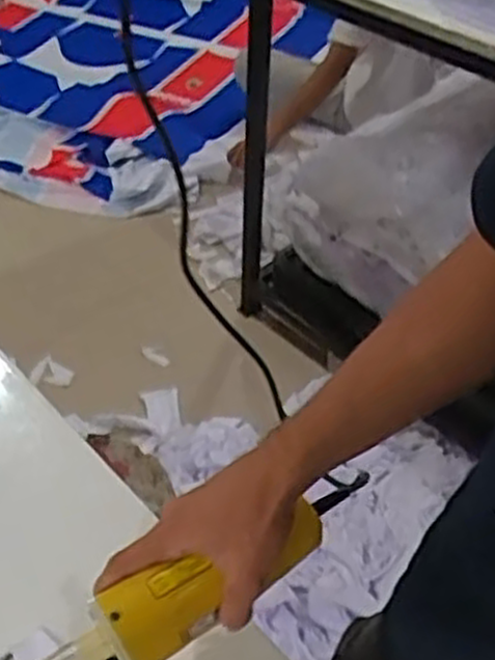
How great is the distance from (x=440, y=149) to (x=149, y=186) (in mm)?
882

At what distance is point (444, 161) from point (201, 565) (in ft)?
4.044

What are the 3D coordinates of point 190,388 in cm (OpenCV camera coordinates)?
(-12.8, 13.2, 183.0)

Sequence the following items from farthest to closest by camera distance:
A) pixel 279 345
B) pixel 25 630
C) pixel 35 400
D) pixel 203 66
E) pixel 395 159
1. pixel 203 66
2. pixel 279 345
3. pixel 395 159
4. pixel 35 400
5. pixel 25 630

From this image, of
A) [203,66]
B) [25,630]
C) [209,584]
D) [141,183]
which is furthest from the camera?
[203,66]

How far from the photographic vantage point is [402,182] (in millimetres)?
1581

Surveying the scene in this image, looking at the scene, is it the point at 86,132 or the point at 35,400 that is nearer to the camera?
the point at 35,400

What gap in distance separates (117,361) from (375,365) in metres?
1.404

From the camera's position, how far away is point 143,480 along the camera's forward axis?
1098mm

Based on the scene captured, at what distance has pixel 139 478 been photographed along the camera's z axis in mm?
1098

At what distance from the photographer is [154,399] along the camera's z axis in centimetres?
179.2

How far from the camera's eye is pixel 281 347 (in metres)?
1.869

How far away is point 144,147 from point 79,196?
232 mm

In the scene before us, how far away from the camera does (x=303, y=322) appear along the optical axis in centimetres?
179.7

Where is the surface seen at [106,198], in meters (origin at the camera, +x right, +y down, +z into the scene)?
(-0.407, -0.376, 2.359)

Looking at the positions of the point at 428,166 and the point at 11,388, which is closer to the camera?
the point at 11,388

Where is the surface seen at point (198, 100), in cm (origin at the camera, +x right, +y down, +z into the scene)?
(-15.7, -71.5, 262.4)

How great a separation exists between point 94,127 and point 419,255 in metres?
1.266

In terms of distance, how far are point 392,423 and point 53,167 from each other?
2046 millimetres

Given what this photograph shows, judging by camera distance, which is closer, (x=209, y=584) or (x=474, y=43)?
(x=209, y=584)

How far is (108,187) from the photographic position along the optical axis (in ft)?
7.756

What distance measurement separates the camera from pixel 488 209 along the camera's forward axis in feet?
1.500

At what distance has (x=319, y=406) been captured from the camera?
0.543 m
